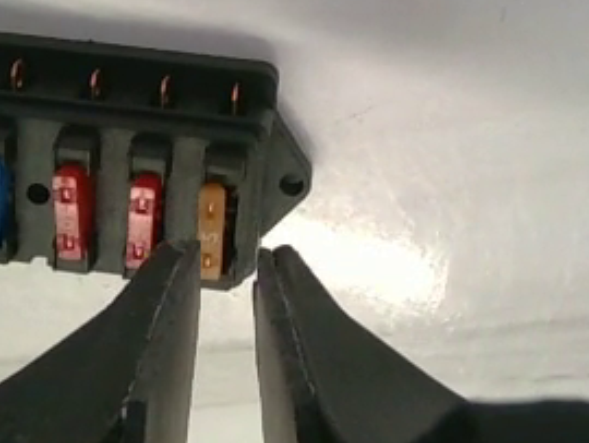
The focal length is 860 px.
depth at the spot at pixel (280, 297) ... 4.5 in
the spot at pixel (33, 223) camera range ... 7.0 in
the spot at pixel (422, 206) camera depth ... 8.2 in
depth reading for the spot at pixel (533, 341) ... 8.9 in
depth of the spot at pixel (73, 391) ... 3.2 in
